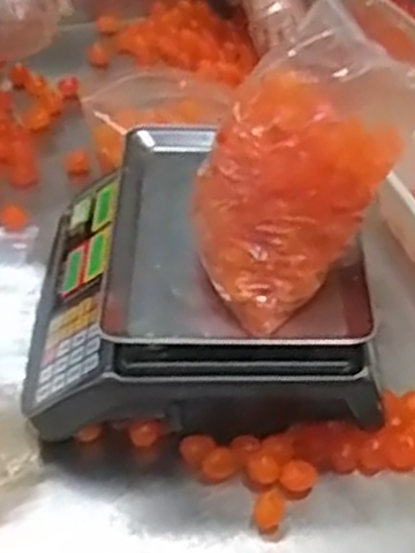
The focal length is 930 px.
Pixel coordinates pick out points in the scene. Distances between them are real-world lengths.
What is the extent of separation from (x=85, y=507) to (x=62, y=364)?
0.424 feet

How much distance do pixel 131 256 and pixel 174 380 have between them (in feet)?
0.442

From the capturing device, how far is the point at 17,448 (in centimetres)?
82.9

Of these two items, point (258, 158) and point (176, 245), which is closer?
point (258, 158)

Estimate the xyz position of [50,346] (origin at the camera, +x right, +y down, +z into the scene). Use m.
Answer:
(-0.147, 0.066, 0.893)

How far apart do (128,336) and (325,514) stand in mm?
230

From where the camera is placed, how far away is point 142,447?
2.813 feet

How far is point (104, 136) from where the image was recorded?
1.119 metres

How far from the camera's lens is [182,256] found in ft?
2.823

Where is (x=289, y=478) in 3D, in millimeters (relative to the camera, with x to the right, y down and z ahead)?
(73, 180, 819)

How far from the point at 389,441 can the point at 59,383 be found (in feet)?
0.997

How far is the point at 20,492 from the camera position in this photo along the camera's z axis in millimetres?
828

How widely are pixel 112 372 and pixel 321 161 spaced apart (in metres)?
0.251

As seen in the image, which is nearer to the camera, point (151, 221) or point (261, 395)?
point (261, 395)

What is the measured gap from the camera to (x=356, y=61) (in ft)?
2.278

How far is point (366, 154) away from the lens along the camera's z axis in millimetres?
778

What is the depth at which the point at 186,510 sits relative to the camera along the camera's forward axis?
81.1cm

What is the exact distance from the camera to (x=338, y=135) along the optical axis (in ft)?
2.522

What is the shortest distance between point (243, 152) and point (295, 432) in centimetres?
26.5

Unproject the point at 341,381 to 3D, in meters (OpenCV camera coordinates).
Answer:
(0.119, 0.093, 0.812)

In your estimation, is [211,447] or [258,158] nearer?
[258,158]
